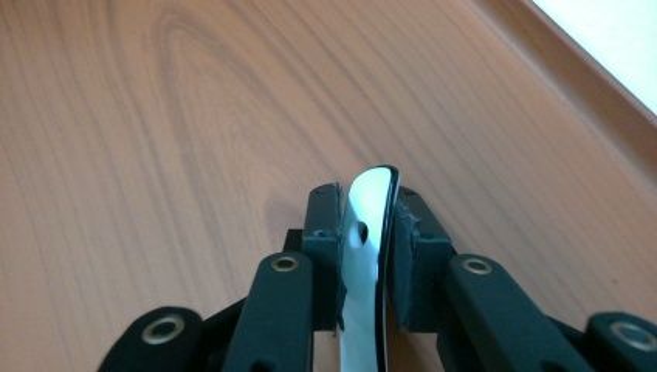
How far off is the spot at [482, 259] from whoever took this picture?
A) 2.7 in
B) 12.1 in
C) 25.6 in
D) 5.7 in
A) 2.7 in
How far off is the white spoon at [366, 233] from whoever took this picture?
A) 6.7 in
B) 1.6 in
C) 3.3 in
C) 3.3 in
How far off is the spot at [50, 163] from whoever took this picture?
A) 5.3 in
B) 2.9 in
A) 5.3 in
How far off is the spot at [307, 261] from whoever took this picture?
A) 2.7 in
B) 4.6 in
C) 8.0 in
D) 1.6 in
A) 2.7 in
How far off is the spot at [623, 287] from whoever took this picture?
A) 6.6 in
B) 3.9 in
B) 3.9 in
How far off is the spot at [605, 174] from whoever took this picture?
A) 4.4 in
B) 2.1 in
A) 4.4 in
